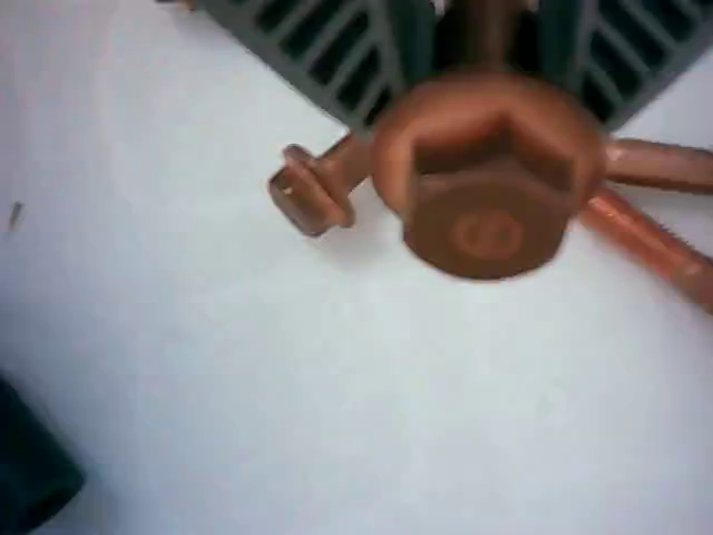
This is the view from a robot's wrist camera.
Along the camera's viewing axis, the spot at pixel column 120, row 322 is 269 millimetres out.
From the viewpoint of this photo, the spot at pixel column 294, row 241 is 243 millimetres away.
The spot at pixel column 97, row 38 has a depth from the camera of 229 millimetres.
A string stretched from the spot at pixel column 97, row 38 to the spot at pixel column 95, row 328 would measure 145 millimetres.
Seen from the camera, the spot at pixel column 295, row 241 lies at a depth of 243 millimetres.
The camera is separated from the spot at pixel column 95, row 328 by 272 millimetres.
